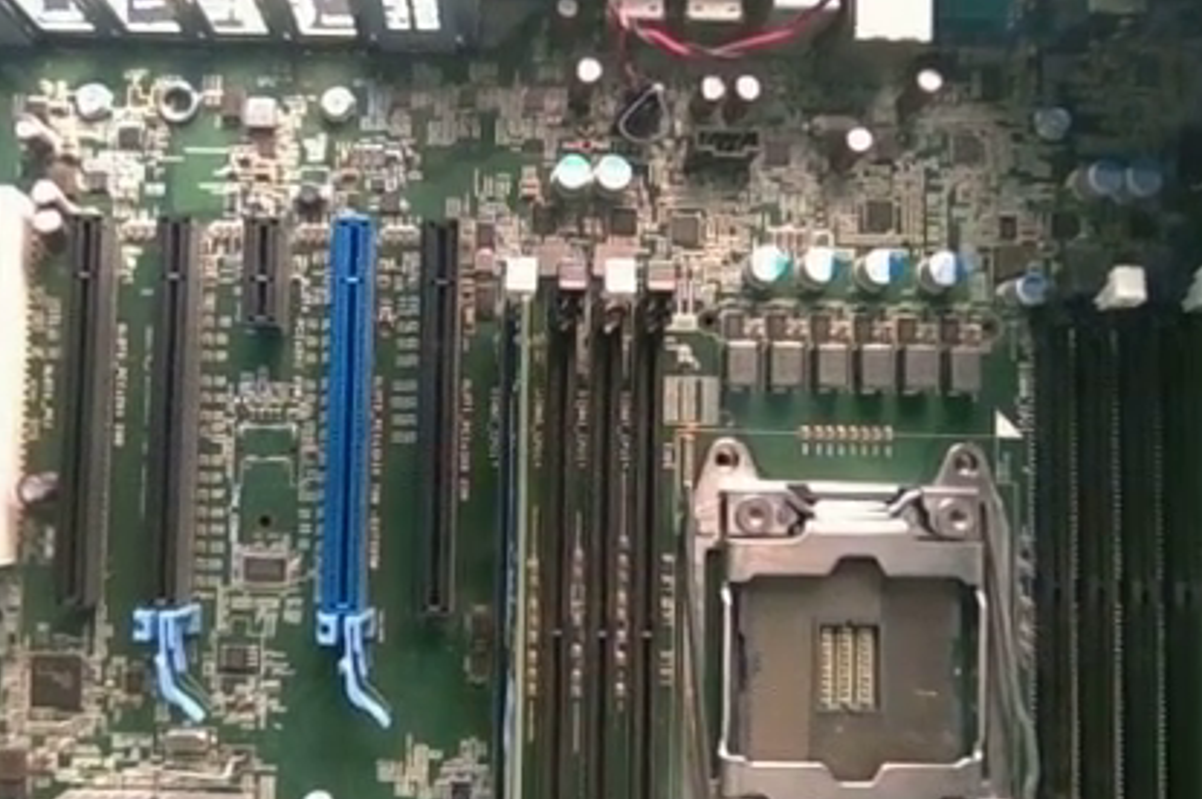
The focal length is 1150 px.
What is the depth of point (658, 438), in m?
0.264
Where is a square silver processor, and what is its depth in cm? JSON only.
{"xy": [852, 678], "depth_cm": 26.2}
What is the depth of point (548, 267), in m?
0.265
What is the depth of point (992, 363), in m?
0.269
